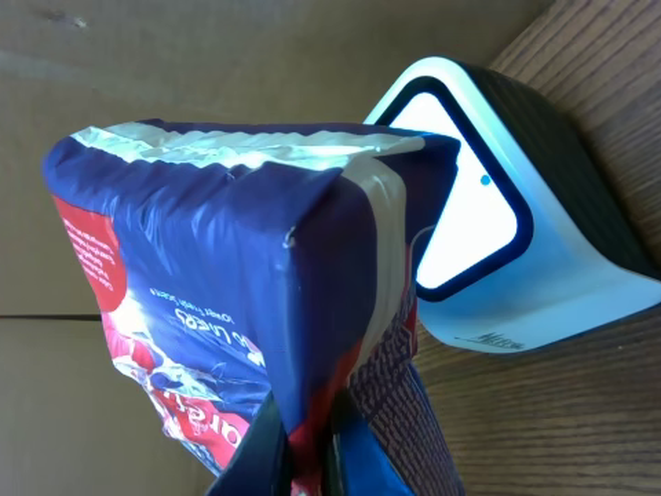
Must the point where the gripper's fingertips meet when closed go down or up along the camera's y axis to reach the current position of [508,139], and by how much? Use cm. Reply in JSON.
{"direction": "up", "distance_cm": 7.4}

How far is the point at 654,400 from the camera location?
7.28 inches

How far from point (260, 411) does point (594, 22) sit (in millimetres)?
237

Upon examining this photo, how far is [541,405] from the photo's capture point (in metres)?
0.23

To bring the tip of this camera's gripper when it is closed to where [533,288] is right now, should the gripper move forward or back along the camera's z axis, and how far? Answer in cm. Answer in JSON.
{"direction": "forward", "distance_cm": 7.8}

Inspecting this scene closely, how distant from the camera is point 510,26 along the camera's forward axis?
9.84 inches

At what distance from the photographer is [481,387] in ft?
0.85

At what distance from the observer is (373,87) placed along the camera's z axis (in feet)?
0.92

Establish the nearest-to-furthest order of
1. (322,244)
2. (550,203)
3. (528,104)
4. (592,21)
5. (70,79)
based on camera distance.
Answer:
(322,244), (550,203), (528,104), (592,21), (70,79)

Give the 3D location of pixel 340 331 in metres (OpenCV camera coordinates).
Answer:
(0.002, 0.014, 0.078)

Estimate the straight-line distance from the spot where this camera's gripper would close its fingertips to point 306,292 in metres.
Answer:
0.04

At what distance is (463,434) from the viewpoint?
0.881ft

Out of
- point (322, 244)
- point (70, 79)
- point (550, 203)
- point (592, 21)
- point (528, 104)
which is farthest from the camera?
point (70, 79)

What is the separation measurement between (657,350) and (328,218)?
0.596 ft

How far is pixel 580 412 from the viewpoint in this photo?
0.21 m

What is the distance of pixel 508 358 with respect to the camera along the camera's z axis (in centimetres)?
24.5

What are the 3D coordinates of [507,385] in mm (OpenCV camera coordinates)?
(95, 74, 244)

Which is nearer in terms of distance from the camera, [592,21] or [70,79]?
[592,21]

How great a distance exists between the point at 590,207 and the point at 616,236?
0.048 feet

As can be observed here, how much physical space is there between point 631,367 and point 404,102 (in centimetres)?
14.7

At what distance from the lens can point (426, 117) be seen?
186mm

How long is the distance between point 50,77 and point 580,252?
0.886 feet

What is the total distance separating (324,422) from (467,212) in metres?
0.13

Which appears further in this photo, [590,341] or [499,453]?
[499,453]

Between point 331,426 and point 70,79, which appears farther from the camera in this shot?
point 70,79

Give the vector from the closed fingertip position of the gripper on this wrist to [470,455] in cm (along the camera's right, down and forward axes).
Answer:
(8.6, 8.6, 16.9)

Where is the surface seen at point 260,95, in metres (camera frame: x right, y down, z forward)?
(-0.043, -0.094, 0.274)
